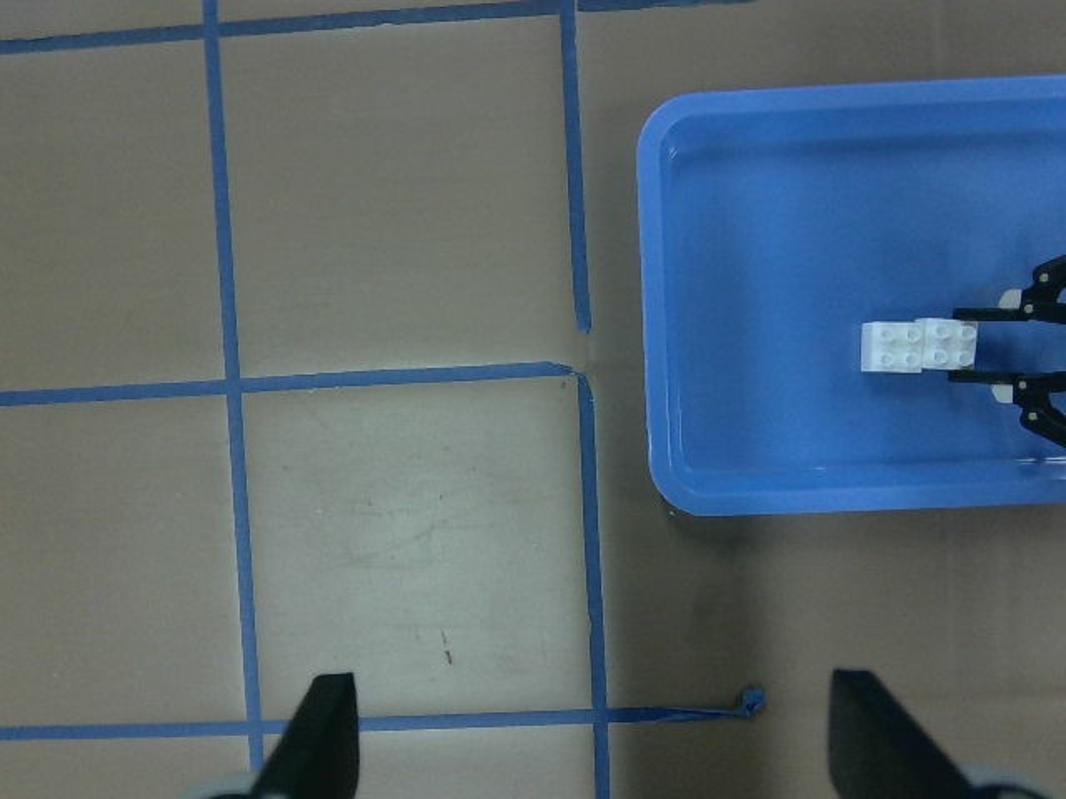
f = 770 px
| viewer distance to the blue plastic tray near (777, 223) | 0.514 m. |
